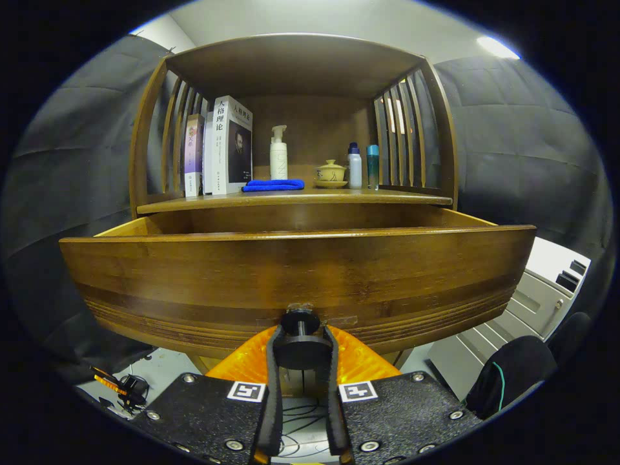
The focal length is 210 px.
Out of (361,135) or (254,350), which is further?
(361,135)

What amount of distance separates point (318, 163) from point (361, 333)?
551mm

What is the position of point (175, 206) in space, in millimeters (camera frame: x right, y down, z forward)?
(-197, -45, 264)

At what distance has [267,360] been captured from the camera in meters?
0.09

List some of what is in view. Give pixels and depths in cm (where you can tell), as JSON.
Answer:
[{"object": "folded blue cloth", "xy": [273, 186]}, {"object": "wooden drawer", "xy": [297, 271], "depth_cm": 12.6}, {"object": "small lidded teacup", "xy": [330, 173], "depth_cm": 48.1}, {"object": "round dark knob", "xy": [300, 342], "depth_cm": 10.0}, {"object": "white pump bottle", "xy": [278, 155], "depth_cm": 47.5}, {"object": "countertop stand books", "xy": [226, 145], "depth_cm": 37.4}]

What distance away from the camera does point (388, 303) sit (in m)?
0.14

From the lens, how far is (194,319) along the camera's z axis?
13.3 cm

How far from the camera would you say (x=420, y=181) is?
0.39 metres

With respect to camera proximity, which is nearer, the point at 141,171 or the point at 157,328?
the point at 157,328

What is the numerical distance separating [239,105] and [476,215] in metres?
1.17

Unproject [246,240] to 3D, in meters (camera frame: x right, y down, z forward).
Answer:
(-0.037, 0.005, 0.119)

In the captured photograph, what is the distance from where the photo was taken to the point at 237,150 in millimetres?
431

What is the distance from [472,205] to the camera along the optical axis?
0.86 metres

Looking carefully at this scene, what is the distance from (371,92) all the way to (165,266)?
2.266 ft

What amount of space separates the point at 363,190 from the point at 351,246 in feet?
1.07

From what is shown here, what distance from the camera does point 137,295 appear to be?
126mm

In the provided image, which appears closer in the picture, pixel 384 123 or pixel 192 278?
pixel 192 278

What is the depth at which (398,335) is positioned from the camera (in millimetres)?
149
